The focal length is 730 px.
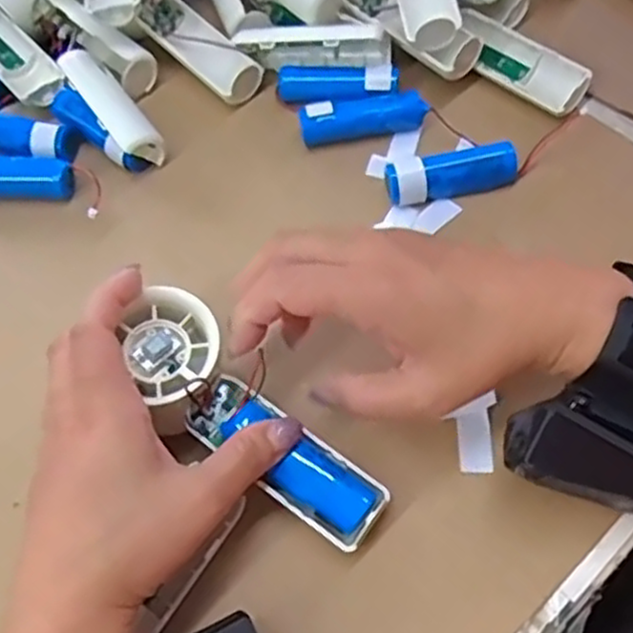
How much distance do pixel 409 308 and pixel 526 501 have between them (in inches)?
4.55

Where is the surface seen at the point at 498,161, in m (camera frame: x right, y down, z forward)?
(0.100, -0.085, 0.404)

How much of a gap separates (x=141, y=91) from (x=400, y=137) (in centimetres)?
16.8

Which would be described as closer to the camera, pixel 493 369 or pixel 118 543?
pixel 118 543

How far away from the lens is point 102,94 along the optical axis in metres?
0.440

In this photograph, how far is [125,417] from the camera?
29.4 cm

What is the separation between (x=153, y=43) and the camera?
0.473 metres

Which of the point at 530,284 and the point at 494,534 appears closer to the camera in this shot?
the point at 530,284

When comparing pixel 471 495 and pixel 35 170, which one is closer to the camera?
pixel 471 495

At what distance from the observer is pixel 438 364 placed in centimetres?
29.3

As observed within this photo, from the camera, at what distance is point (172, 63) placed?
1.566 ft

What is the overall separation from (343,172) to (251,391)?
0.155 m

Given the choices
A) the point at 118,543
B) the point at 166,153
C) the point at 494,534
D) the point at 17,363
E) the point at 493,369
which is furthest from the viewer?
the point at 166,153

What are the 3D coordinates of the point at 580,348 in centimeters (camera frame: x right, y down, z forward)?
(10.6, 1.3, 29.5)

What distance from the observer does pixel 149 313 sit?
34.3 centimetres

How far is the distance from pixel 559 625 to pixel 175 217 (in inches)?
11.40

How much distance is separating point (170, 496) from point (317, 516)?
0.076m

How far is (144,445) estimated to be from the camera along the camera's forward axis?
0.289 metres

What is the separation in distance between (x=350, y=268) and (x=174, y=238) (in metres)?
0.158

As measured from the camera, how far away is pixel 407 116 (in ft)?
1.425

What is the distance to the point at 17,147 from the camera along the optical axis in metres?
0.441

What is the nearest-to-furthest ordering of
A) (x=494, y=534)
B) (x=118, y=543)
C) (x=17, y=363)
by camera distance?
1. (x=118, y=543)
2. (x=494, y=534)
3. (x=17, y=363)

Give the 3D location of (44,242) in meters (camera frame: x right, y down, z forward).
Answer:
(-0.157, -0.043, 0.424)
